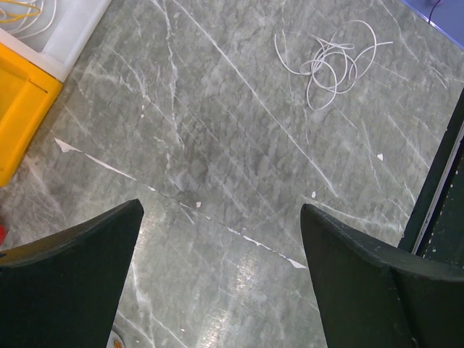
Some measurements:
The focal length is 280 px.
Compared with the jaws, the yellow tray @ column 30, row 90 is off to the left.
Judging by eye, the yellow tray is 11 inches from the camera.
